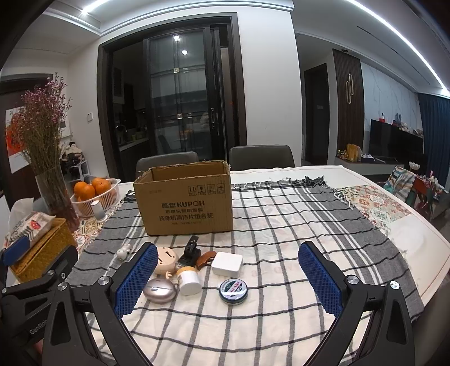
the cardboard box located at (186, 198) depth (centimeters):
38.3
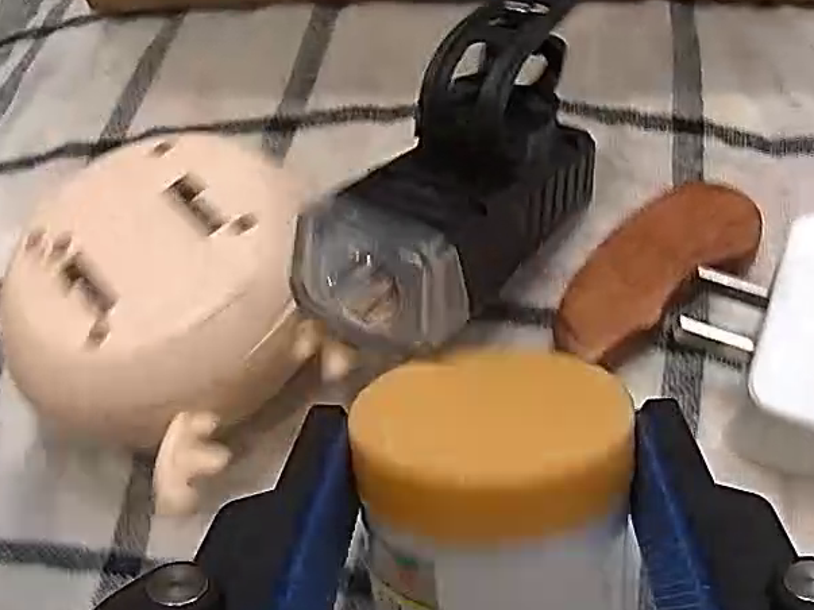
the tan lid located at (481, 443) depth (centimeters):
10.2
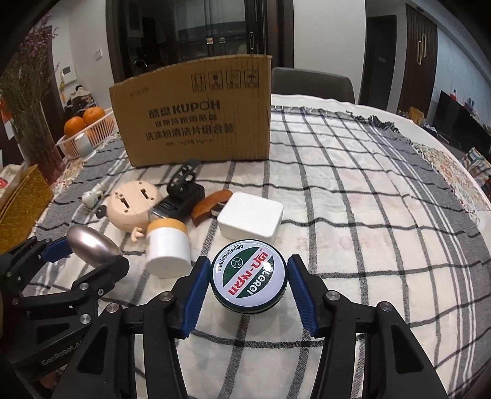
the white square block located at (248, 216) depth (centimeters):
17.3
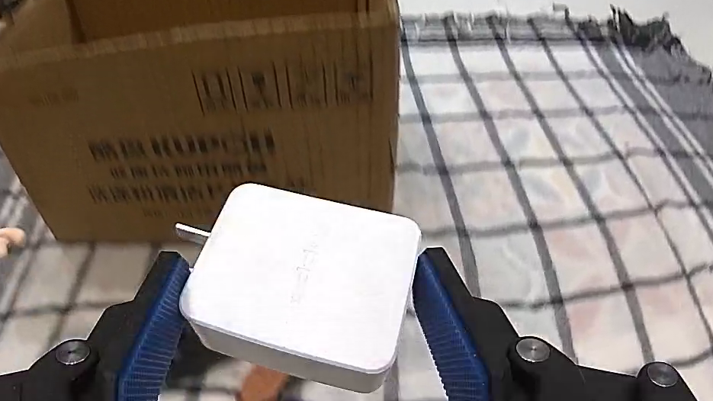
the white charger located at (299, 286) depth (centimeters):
10.8
